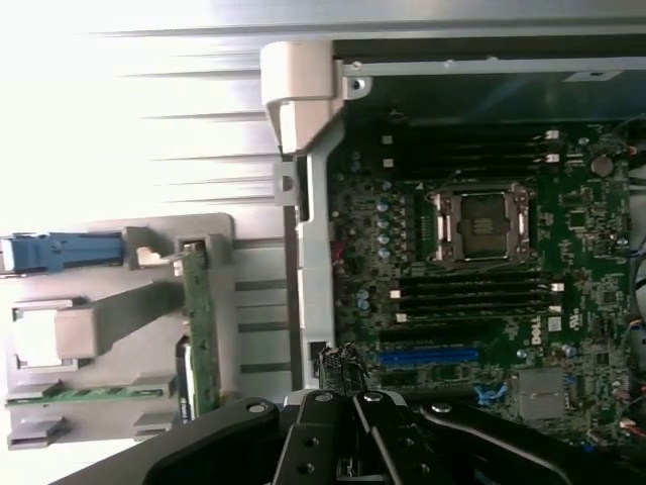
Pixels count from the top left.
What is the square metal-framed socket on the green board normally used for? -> It holds a processor and connects it to the board.
How far is the empty processor socket located at [482, 224] from the motherboard located at [564, 294]? -> 105mm
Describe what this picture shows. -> A black gripper reaches over an open computer case with a green circuit board inside, next to a grey fixture holding several parts on the left.
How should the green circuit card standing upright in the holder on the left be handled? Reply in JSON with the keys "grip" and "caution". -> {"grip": "hold it gently by its edges", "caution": "avoid touching the contacts, bending the board or building up static"}
What's the z-distance of the motherboard located at [564, 294] from the camera? -> 375mm
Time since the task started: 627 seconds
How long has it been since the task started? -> 627 seconds
